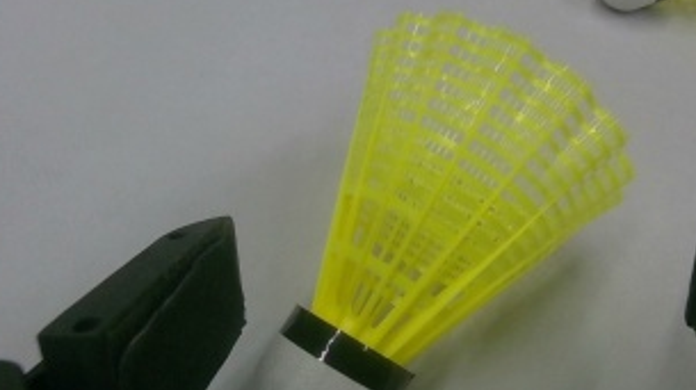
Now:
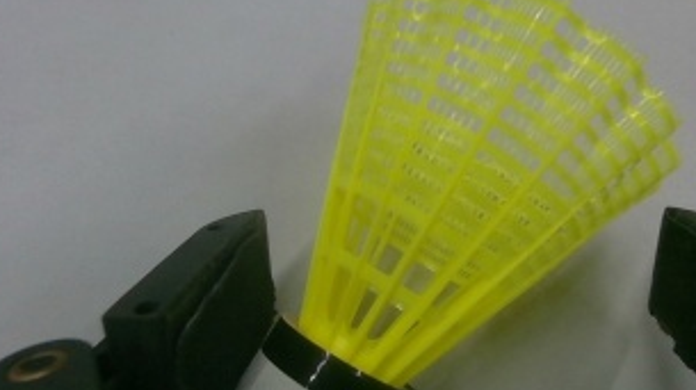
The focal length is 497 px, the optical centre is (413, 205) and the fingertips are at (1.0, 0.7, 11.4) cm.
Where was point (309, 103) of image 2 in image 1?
[321, 136]
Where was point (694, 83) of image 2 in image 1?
[666, 117]
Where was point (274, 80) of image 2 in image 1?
[291, 117]
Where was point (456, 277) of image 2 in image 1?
[444, 266]
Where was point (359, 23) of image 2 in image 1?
[366, 67]
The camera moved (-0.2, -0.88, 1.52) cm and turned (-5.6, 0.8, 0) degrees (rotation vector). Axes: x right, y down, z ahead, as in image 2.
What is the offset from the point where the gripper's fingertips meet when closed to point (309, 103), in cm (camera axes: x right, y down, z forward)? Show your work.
Same point in image 1: (321, 136)
Lens distortion: small
Corrected for the turn = (321, 136) rotated by (5.6, -0.8, 0) degrees = (312, 85)
Shift in y = 85 - 103 = -18 px
Pixels from centre = 85 - 205 = -120 px
Depth = (focal length · move down - pixels from centre · move ahead) / shift = (497 · (-0.88) - (-120) · 1.52) / (-18) = (-437.36 - (-182.4)) / (-18) = -254.96 / (-18) = 14.2 cm
Right of the camera = (x - centre x) · depth / focal length = (309 - 413) · 14.2 / 497 = -3.0 cm
Down from the camera = (y - centre y) · depth / focal length = (103 - 205) · 14.2 / 497 = -2.9 cm
From the fingertips = (right, down, depth) - fingertips = (-3.0, -2.9, 14.2) - (1.0, 0.7, 11.4) = (-4.0, -3.6, 2.8) cm
If I closed now, would that point be between the fingertips? no
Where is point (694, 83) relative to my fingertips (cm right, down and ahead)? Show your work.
Same point in image 1: (666, 117)
Lens distortion: small
Corrected for the turn = (666, 117) rotated by (5.6, -0.8, 0) degrees = (663, 67)
Shift in x = 663 - 694 = -31 px
Pixels from centre = 663 - 413 = 250 px
Depth = (focal length · move right - pixels from centre · move ahead) / shift = (497 · (-0.2) - 250 · 1.52) / (-31) = (-99.4 - 380) / (-31) = -479.4 / (-31) = 15.5 cm
Right of the camera ≈ 8.9 cm
Down from the camera ≈ -3.9 cm
From the fingertips = (right, down, depth) - fingertips = (8.9, -3.9, 15.5) - (1.0, 0.7, 11.4) = (7.9, -4.6, 4.1) cm
If I closed now, would that point be between the fingertips? no
